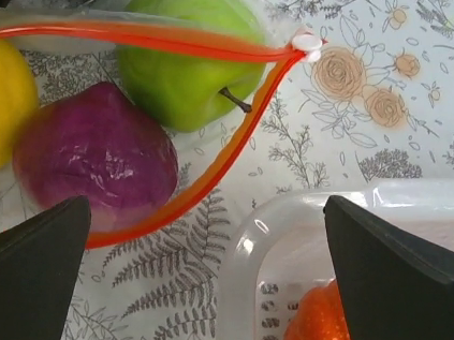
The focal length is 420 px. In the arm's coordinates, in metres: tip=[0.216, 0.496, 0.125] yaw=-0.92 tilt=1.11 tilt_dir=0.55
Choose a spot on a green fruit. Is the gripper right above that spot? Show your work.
Green fruit: pixel (179, 89)
Spot straight below the gripper: (173, 223)
Offset right in the image ≈ -0.005 m
Offset up in the image ≈ 0.061 m
Image right, in the arm's axes = (cos(yaw), sin(yaw)) = (cos(-0.92), sin(-0.92)) = (0.606, -0.796)
Image up, in the arm's axes = (-sin(yaw), cos(yaw)) = (0.796, 0.606)
Move = offset right × image right + offset up × image up = -0.005 × (0.606, -0.796) + 0.061 × (0.796, 0.606) = (0.046, 0.041) m
Goal = tip + move = (0.216, 0.496) + (0.046, 0.041) = (0.262, 0.537) m
Length of the move = √(0.046² + 0.041²) = 0.062 m
Lined up (within 0.02 m)? 0.062 ≥ 0.02, so no
